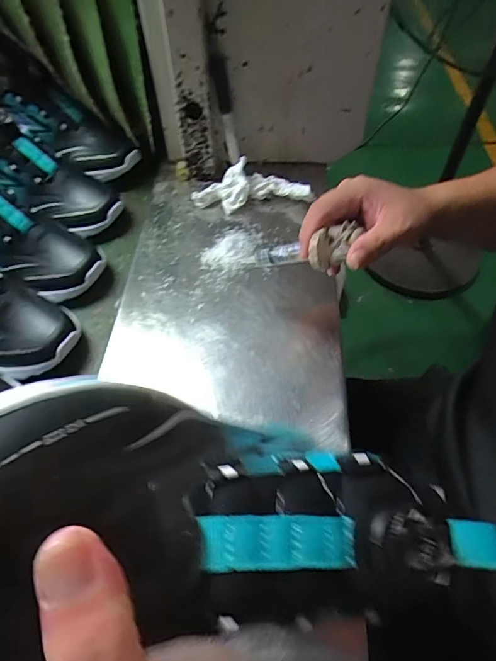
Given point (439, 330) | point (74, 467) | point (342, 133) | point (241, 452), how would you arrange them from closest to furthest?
point (74, 467) → point (241, 452) → point (342, 133) → point (439, 330)

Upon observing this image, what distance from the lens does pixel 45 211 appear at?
1.700 feet

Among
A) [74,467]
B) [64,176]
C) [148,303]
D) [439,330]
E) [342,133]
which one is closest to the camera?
[74,467]

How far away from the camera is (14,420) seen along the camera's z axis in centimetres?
13.0

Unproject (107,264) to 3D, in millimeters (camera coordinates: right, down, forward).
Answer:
(-163, -76, 499)

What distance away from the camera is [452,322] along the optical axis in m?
1.180

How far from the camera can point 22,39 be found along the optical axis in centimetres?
48.1

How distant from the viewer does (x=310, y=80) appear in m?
0.490

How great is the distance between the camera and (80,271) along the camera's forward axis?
0.481m

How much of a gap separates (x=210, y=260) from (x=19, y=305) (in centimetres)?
20.4

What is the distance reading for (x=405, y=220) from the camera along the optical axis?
34.2cm

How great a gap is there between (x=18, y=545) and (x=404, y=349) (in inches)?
45.70

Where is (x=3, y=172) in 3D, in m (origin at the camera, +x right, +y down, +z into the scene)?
(-0.286, -0.185, 0.503)

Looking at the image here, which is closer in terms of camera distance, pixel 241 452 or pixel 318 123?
pixel 241 452

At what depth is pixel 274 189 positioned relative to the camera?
0.534 meters

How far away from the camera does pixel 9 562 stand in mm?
115

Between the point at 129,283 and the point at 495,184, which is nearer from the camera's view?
the point at 495,184

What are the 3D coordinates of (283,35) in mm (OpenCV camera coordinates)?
(37, -303, 441)

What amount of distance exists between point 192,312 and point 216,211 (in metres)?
0.163

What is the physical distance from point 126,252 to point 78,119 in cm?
18.5

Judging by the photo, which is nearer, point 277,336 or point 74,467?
point 74,467

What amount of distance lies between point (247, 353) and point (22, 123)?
0.436 metres

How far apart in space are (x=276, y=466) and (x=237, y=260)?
0.344 m
